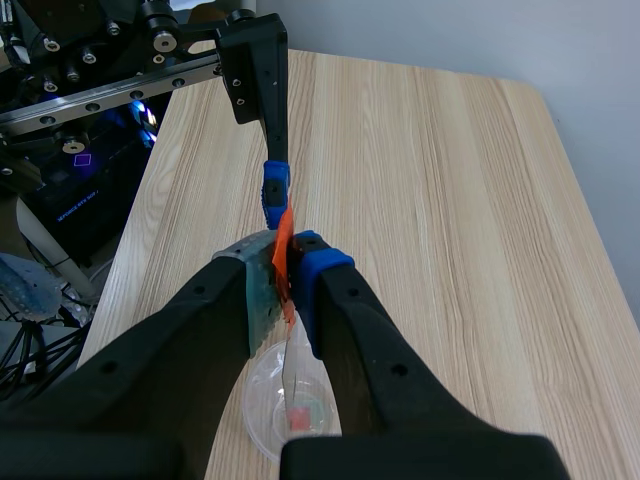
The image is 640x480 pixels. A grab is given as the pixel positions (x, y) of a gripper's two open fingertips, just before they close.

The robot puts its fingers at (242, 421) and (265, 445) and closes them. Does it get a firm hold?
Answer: No

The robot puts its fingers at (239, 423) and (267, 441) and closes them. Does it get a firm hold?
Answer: No

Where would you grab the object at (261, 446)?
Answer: [[239, 443], [268, 423]]

